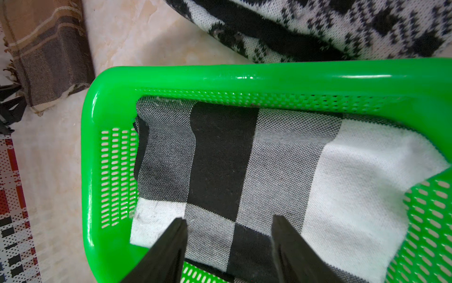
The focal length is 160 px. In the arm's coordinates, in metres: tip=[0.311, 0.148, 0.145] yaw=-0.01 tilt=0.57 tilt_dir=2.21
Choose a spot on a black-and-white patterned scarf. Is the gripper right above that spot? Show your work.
Black-and-white patterned scarf: pixel (318, 29)
Spot straight below the gripper: (257, 183)
Offset right in the image ≈ 0.060 m
Offset up in the image ≈ 0.151 m
Image right, in the arm's axes = (cos(yaw), sin(yaw)) = (cos(-0.01), sin(-0.01)) = (1.000, -0.010)
Image up, in the arm's axes = (-sin(yaw), cos(yaw)) = (0.010, 1.000)
Move = offset right * image right + offset up * image up = 0.060 * (1.000, -0.010) + 0.151 * (0.010, 1.000) = (0.062, 0.150) m
Goal = tip + move = (0.311, 0.148) + (0.062, 0.150) = (0.373, 0.298) m
Length of the move = sqrt(0.062^2 + 0.150^2) = 0.162 m
Lined up (within 0.02 m)? 0.162 >= 0.02, so no
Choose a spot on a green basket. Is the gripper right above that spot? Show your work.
Green basket: pixel (244, 73)
Spot straight below the gripper: (257, 183)
Offset right in the image ≈ 0.002 m
Offset up in the image ≈ 0.098 m
Image right, in the arm's axes = (cos(yaw), sin(yaw)) = (cos(-0.01), sin(-0.01)) = (1.000, -0.010)
Image up, in the arm's axes = (-sin(yaw), cos(yaw)) = (0.010, 1.000)
Move = offset right * image right + offset up * image up = 0.002 * (1.000, -0.010) + 0.098 * (0.010, 1.000) = (0.003, 0.098) m
Goal = tip + move = (0.311, 0.148) + (0.003, 0.098) = (0.314, 0.246) m
Length of the move = sqrt(0.003^2 + 0.098^2) = 0.098 m
Lined up (within 0.02 m)? 0.098 >= 0.02, so no
